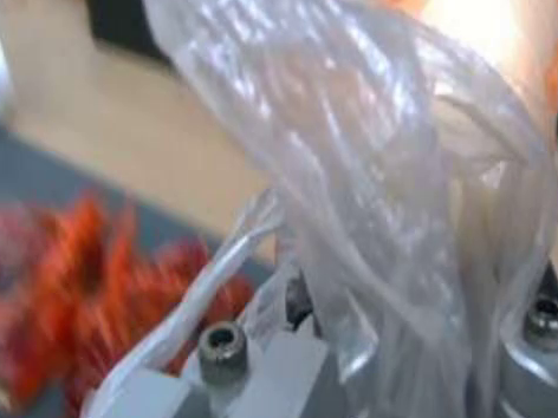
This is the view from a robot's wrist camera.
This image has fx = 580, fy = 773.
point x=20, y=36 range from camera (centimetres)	60
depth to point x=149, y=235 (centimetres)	41
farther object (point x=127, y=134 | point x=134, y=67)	point x=134, y=67
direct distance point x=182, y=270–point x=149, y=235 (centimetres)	7
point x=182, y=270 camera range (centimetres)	35
